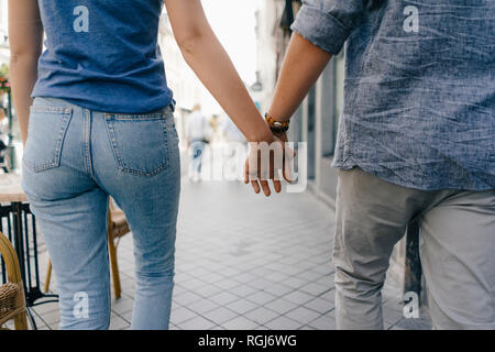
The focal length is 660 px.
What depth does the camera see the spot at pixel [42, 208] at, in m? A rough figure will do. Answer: 1.8 meters
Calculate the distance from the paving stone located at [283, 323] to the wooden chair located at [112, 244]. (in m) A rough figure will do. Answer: 0.9 meters
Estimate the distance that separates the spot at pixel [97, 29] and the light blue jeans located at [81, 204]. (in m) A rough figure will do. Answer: 0.5 meters
